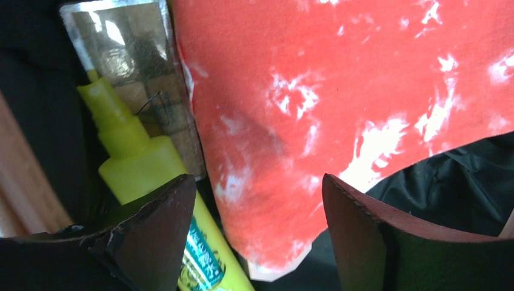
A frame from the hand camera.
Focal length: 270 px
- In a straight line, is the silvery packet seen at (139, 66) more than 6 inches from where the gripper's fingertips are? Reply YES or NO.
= NO.
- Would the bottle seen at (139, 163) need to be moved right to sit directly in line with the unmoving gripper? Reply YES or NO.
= YES.
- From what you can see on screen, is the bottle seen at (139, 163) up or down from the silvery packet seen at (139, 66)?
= down
